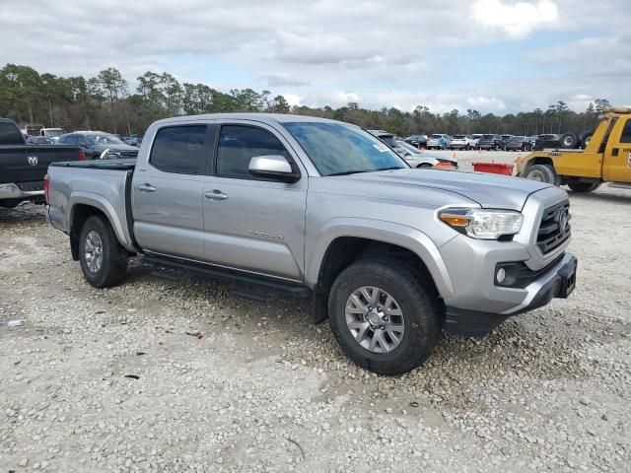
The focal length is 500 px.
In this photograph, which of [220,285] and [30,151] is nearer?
[220,285]

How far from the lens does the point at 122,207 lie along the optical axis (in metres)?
5.10

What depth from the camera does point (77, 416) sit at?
312 centimetres

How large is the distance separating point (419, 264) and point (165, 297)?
2.97m

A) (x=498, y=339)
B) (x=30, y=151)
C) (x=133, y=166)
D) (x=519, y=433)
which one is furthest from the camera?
(x=30, y=151)

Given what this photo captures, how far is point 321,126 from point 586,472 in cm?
322

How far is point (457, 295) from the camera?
10.2 feet

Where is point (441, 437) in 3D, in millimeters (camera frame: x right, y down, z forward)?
(729, 1164, 2918)

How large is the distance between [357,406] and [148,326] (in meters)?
2.23

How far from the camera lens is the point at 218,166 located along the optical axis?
4383 mm

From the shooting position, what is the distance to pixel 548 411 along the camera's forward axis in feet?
10.4

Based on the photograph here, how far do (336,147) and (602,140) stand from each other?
31.9 ft

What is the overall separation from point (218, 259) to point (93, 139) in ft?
56.9

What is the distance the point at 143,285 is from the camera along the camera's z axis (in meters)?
5.73

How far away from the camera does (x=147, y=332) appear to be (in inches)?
174

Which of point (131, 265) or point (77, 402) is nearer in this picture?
point (77, 402)

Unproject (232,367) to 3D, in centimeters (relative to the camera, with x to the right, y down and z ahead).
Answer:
(-62, 98, 376)

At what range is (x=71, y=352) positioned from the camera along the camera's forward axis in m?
4.01

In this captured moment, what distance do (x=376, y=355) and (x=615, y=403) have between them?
155cm

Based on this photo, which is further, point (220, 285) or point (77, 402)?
point (220, 285)

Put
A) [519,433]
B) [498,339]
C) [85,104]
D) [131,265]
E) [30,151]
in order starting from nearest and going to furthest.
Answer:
1. [519,433]
2. [498,339]
3. [131,265]
4. [30,151]
5. [85,104]

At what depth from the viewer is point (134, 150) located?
16781 mm

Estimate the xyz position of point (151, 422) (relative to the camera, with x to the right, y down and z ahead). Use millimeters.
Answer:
(-1000, 1132, 3062)
